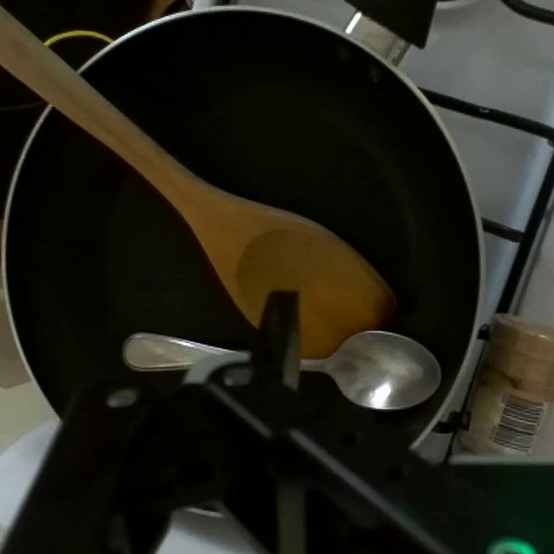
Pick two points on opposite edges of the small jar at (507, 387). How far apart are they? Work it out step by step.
Physical size: about 4.2 cm
Edges: (476, 378), (553, 401)
Size in pixels = sqrt((553 - 476)^2 + (401 - 378)^2) = 80 px
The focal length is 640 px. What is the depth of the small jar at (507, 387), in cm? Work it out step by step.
Distance from the camera = focal length * physical size / size in pixels = 640 * 4.2 / 80 = 33.6 cm
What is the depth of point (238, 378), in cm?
11.5
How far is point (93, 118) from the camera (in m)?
0.34
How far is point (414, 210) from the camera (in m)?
0.35
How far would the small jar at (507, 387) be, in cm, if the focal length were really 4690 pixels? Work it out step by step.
Distance from the camera = focal length * physical size / size in pixels = 4690 * 4.2 / 80 = 246.2 cm
